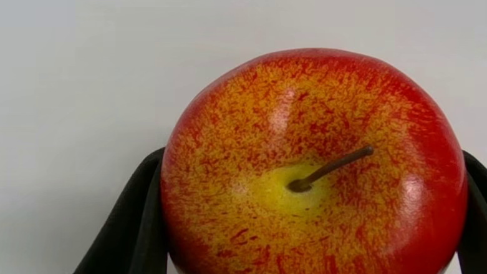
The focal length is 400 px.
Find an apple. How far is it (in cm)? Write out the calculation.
Pixel: (315, 170)
Edge pixels: (166, 221), (464, 171)
Size in pixels = sqrt((464 - 166)^2 + (221 - 171)^2) = 302 px
True size: about 6.9 cm
Distance from the camera = focal length * true size / size in pixels = 400 * 6.9 / 302 = 9.1 cm
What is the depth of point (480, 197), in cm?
9.3
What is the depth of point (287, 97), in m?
0.09
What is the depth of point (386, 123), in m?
0.09
